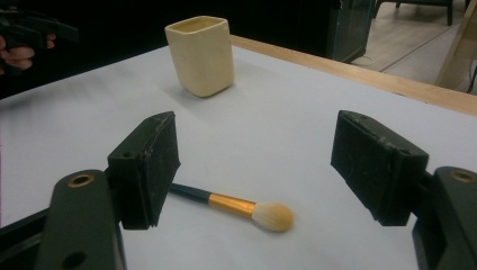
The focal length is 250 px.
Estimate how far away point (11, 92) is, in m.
0.54
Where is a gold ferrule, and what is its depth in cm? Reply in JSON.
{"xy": [239, 206], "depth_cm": 22.8}
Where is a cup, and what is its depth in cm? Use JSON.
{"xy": [197, 36], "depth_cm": 35.2}
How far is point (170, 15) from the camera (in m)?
0.73
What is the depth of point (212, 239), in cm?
21.4
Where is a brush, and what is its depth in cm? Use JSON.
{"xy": [270, 214], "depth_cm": 21.3}
